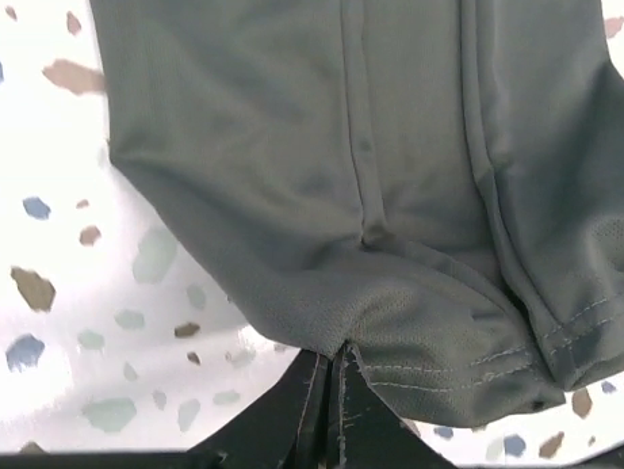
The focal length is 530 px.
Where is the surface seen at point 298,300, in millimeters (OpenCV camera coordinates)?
(-4, 19, 153)

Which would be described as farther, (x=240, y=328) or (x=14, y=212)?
(x=240, y=328)

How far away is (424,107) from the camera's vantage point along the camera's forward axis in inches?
9.73

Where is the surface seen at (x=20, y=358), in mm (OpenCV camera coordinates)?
(-111, 48, 209)

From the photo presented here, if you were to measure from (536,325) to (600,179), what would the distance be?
66mm

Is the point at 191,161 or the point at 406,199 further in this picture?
the point at 406,199

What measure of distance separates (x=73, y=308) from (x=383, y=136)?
14.9 centimetres

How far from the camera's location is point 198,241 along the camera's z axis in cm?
20.6

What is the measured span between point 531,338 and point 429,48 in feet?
0.462

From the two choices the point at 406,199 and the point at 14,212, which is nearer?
the point at 14,212

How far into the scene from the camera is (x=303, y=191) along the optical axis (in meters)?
0.226

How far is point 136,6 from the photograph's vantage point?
211mm

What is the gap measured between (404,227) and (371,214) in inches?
0.74

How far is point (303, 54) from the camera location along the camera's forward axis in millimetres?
227

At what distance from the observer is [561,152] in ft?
0.789

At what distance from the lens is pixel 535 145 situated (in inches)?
9.74

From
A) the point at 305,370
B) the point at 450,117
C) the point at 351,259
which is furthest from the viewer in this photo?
the point at 450,117

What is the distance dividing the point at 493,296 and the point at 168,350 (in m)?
0.135

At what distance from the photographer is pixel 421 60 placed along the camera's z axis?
0.803ft

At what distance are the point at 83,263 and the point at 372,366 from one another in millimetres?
128

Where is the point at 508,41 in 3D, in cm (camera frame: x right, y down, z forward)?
(9.6, -9.4, 25.5)

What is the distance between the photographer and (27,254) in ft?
0.686

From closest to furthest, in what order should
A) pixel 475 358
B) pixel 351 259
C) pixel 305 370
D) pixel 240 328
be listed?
pixel 305 370 → pixel 475 358 → pixel 351 259 → pixel 240 328
